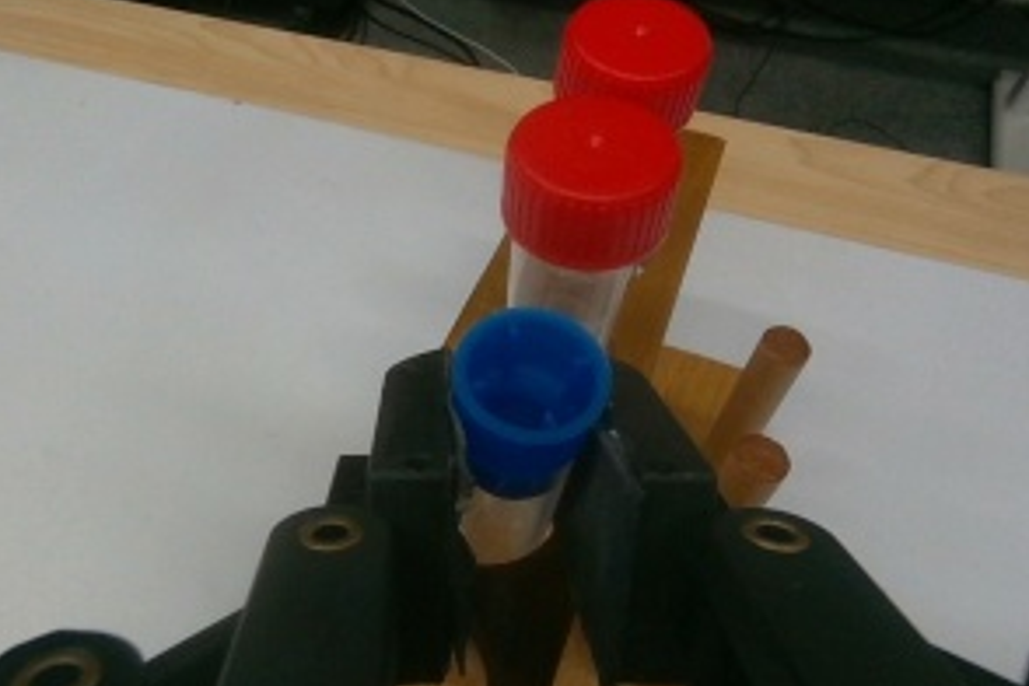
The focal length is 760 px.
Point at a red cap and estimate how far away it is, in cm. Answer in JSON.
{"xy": [589, 148], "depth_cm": 8.6}
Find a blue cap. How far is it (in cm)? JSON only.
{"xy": [533, 379], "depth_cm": 7.3}
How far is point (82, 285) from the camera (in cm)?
26.3
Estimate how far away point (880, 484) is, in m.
0.211
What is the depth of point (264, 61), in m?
0.393
